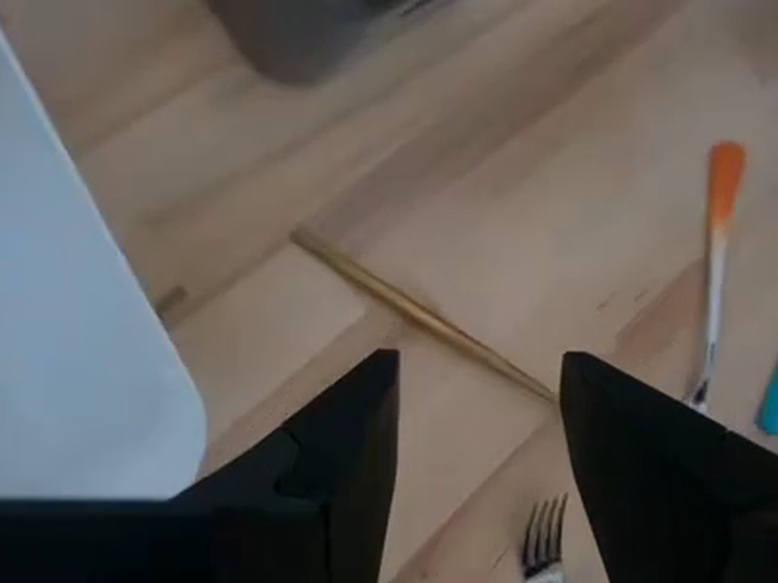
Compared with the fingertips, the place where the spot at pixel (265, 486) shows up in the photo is lower.
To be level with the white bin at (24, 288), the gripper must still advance 10.0 cm.
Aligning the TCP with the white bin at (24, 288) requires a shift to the left.
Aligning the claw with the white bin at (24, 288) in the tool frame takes 14.9 cm left and 2.2 cm down.
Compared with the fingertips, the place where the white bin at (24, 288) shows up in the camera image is higher.
